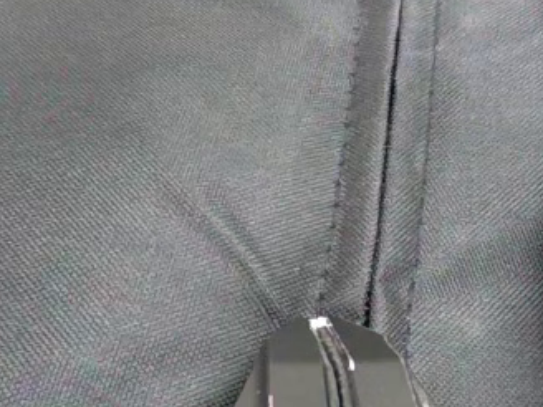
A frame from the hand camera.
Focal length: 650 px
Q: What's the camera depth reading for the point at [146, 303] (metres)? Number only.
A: 0.10
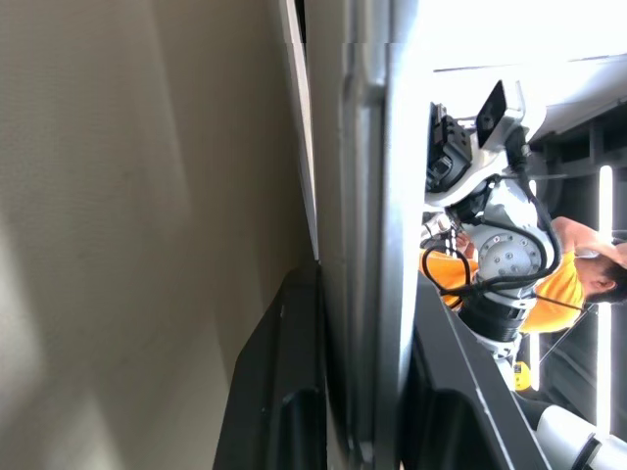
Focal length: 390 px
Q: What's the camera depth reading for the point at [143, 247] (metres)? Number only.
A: 0.08
